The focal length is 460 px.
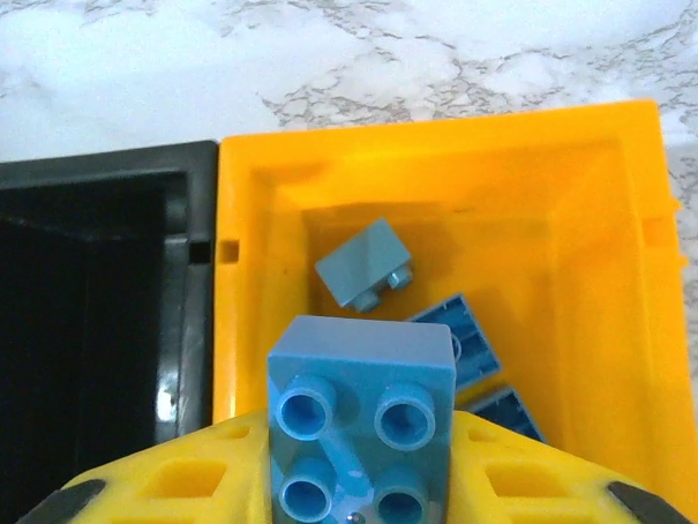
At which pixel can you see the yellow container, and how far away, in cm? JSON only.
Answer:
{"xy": [448, 149], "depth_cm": 12.2}

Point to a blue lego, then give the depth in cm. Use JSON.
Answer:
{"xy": [362, 414], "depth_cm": 7.1}

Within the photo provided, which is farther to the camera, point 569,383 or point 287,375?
point 569,383

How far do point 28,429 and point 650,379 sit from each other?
22.7 centimetres

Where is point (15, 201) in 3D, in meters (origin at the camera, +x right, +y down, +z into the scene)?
(-0.119, -0.022, 0.163)

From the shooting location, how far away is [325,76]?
218 millimetres

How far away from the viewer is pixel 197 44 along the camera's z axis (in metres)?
0.24

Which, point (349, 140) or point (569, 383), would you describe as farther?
point (569, 383)

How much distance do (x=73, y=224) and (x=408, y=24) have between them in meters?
0.18

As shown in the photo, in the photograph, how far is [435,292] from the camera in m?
0.19

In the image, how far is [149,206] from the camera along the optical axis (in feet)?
0.56

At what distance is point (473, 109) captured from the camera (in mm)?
201

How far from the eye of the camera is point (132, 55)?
9.64 inches

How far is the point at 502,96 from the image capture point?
0.20 meters

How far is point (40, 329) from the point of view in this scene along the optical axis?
0.20m

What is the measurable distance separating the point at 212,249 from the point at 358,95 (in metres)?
0.12

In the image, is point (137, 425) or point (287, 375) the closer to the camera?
point (287, 375)

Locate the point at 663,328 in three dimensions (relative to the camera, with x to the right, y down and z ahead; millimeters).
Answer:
(76, 16, 107)

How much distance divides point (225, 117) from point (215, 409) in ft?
0.51
